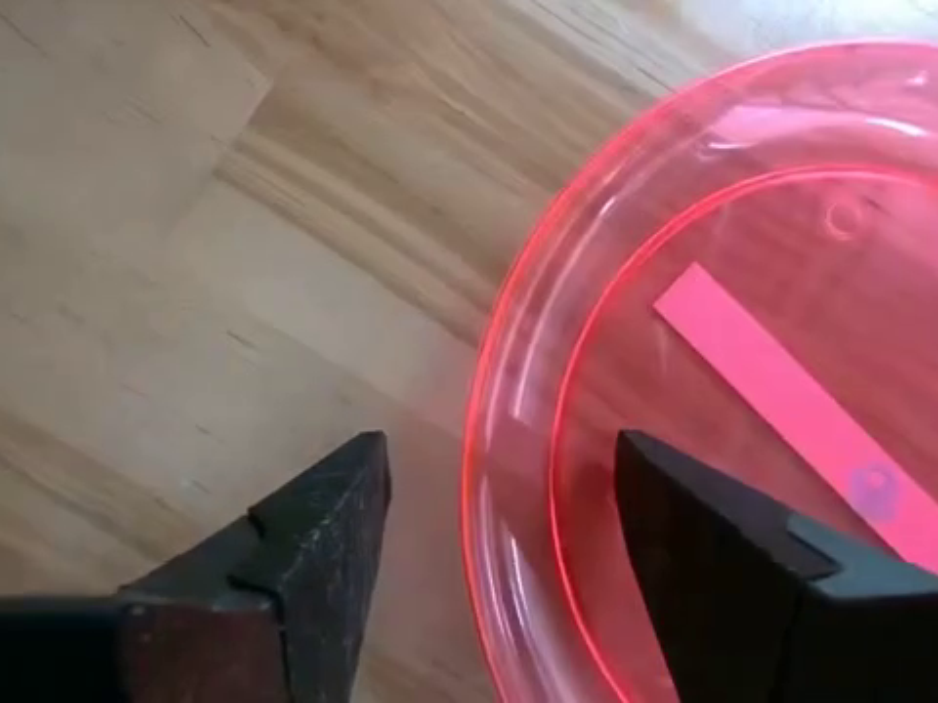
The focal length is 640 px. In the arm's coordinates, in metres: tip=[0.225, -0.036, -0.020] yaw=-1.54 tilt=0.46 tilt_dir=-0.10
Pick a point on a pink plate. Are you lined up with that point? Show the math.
Pink plate: pixel (704, 411)
Going straight down, the gripper lands at: (501, 459)
Gap right in the picture ~ 0.037 m
Gap up in the picture ~ 0.009 m
Picture right, in the arm's axes = (cos(yaw), sin(yaw)) = (cos(-1.54), sin(-1.54)) = (0.031, -1.000)
Picture up, in the arm's axes = (-sin(yaw), cos(yaw)) = (1.000, 0.031)
Move = gap right * picture right + gap up * picture up = 0.037 * (0.031, -1.000) + 0.009 * (1.000, 0.031) = (0.010, -0.037) m
Goal = tip + move = (0.225, -0.036) + (0.010, -0.037) = (0.235, -0.073) m
Distance to move = sqrt(0.010**2 + (-0.037)**2) = 0.038 m
Lined up (within 0.02 m)? 0.038 >= 0.02, so no
